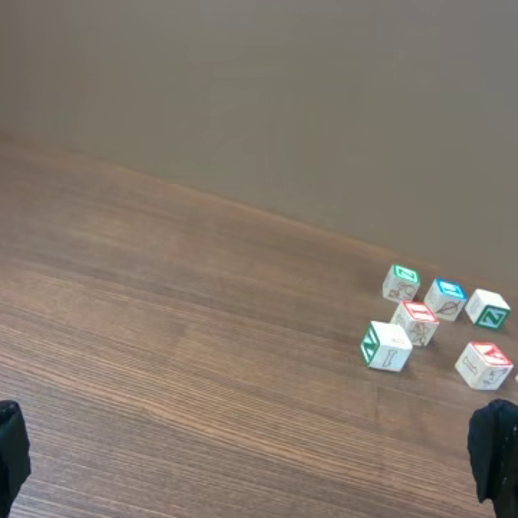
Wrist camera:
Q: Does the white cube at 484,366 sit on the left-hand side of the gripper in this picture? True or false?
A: False.
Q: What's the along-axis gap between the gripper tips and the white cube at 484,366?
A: Roughly 25.4 centimetres.
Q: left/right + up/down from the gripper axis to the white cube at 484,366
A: Right 19.7 centimetres, then down 18.9 centimetres.
